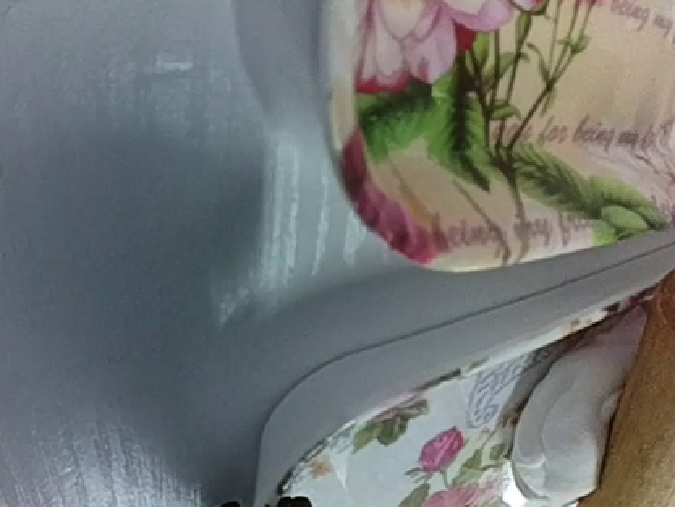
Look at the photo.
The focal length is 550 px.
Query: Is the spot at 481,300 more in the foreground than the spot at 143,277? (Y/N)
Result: N
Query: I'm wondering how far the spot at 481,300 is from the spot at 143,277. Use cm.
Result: 5.7
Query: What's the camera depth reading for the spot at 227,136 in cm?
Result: 6.3
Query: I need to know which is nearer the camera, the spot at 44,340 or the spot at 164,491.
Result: spot at 44,340
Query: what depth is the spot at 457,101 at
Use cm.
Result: 7.3
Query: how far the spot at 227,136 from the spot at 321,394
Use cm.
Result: 4.2
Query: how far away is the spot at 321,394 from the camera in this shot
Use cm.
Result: 8.2
